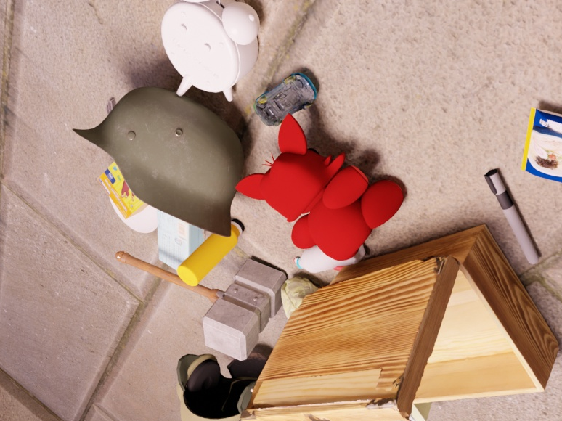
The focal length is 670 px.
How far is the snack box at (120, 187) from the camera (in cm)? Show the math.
Edges: (104, 170), (137, 212)
Real size across the line of sight: about 9.5 cm
Size in the image = sqrt((137 - 104)^2 + (212 - 170)^2) = 53 px
Depth = focal length * real size / size in the image = 670 * 9.5 / 53 = 120.1 cm
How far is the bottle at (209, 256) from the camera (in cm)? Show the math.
Edges: (182, 280), (240, 222)
Real size across the line of sight: about 14.0 cm
Size in the image = sqrt((240 - 182)^2 + (280 - 222)^2) = 82 px
Depth = focal length * real size / size in the image = 670 * 14.0 / 82 = 114.4 cm
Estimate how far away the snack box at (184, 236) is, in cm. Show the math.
Edges: (174, 216), (174, 269)
Real size across the line of sight: about 9.9 cm
Size in the image = 269 - 216 = 53 px
Depth = focal length * real size / size in the image = 670 * 9.9 / 53 = 125.2 cm
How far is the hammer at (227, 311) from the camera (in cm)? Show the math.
Edges: (115, 253), (270, 318)
Real size across the line of sight: about 30.4 cm
Size in the image = sqrt((270 - 115)^2 + (318 - 253)^2) = 168 px
Depth = focal length * real size / size in the image = 670 * 30.4 / 168 = 121.2 cm
